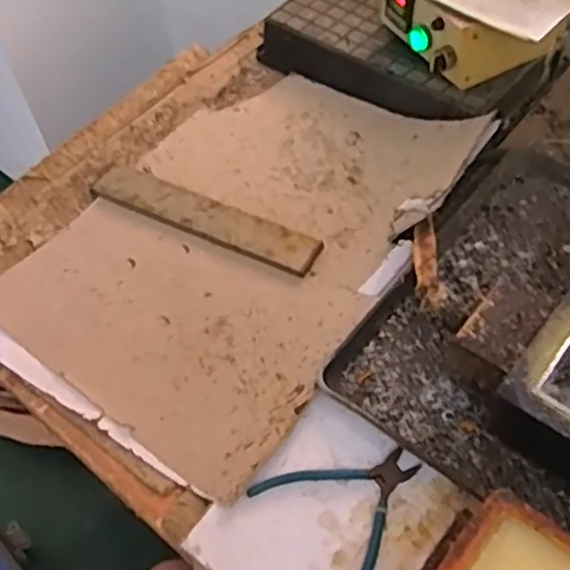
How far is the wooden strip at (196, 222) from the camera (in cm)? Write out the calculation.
Opposite edges: (101, 177), (315, 261)
Real size ~ 27.5 cm
Apparent size = sqrt((315 - 101)**2 + (261 - 177)**2) = 230 px
Focal length ~ 680 px
Distance = focal length * real size / apparent size = 680 * 27.5 / 230 = 81.3 cm
